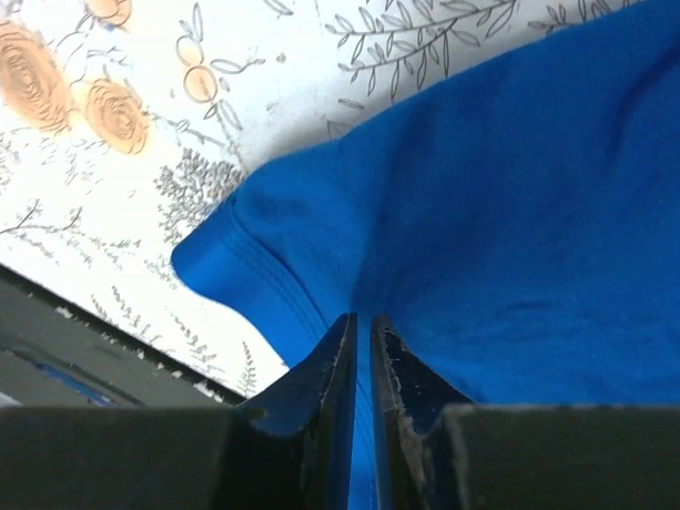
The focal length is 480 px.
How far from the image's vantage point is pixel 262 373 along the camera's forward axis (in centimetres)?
21.6

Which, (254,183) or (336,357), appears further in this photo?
(254,183)

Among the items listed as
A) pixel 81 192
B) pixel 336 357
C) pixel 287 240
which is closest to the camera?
pixel 336 357

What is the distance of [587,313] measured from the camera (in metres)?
0.13

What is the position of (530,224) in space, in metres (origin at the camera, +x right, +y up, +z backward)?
(0.051, 0.008, -0.124)

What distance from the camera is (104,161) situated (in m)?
0.19

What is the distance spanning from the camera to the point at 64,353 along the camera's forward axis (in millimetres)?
279

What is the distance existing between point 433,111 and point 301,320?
8.5 cm

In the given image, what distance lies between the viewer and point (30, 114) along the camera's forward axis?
7.71 inches

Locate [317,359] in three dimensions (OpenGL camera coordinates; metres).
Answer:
(-0.005, -0.022, -0.102)

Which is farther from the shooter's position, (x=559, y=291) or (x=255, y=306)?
(x=255, y=306)

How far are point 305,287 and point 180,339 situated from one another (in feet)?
0.32

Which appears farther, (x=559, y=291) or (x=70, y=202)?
(x=70, y=202)

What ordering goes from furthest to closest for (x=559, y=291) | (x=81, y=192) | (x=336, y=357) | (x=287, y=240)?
(x=81, y=192) > (x=287, y=240) > (x=559, y=291) > (x=336, y=357)

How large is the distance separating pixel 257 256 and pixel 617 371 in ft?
0.38

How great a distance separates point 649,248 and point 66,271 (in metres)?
0.25

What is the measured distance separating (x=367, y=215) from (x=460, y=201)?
1.08 inches

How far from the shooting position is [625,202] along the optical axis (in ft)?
0.37

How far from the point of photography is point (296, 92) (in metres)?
0.14

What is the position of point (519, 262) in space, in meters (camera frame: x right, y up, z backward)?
(0.050, -0.002, -0.131)

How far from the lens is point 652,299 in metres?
0.12

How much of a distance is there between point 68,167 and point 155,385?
11.8 centimetres

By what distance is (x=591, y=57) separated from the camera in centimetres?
10.1
